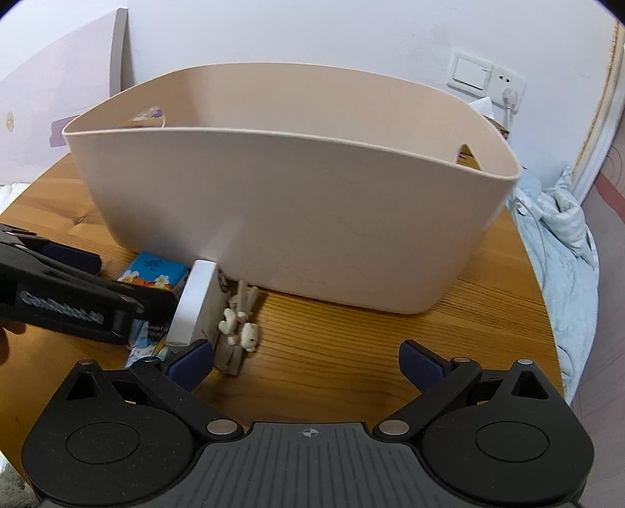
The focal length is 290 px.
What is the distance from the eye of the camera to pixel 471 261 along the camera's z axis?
23.7cm

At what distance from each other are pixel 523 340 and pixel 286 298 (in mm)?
191

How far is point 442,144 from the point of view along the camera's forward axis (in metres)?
0.237

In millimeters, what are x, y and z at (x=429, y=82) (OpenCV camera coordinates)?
(244, -398, 467)

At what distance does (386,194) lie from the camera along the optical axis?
112 millimetres

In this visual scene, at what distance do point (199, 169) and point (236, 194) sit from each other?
0.021 metres

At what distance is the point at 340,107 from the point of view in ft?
0.857

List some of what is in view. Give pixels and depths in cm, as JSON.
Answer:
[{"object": "small plush keychain", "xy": [240, 324], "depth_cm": 16.9}, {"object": "white box", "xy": [197, 303], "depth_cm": 15.4}]

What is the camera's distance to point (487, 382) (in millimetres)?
78

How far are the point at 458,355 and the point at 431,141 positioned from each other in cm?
20.2

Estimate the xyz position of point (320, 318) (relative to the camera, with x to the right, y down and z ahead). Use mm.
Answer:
(6, 28, 190)

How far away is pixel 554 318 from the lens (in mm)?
299

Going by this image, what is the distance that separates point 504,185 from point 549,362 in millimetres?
171

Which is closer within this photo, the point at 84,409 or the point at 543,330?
the point at 84,409

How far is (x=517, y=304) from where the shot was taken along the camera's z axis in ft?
0.681

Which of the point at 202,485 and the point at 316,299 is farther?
the point at 316,299

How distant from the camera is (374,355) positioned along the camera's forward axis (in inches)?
6.84
